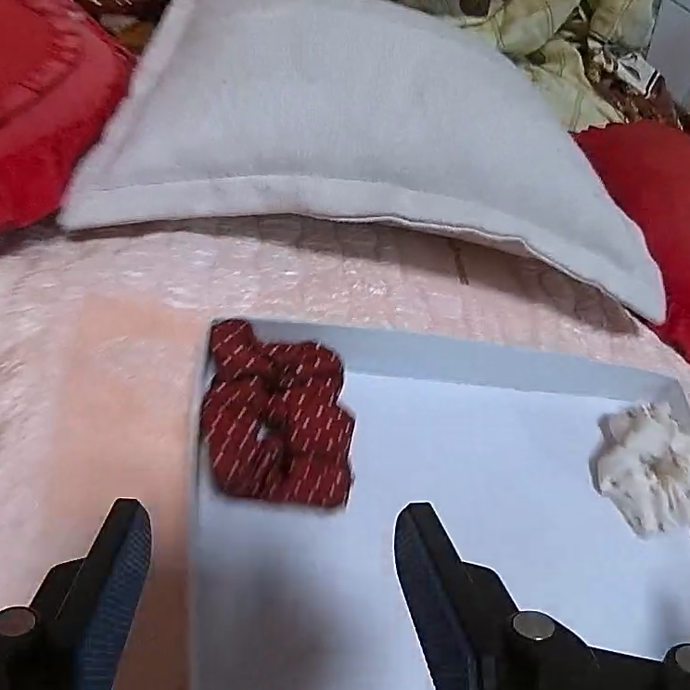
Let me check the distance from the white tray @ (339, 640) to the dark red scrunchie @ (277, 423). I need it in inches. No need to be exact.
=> 4
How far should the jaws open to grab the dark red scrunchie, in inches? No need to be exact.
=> 3
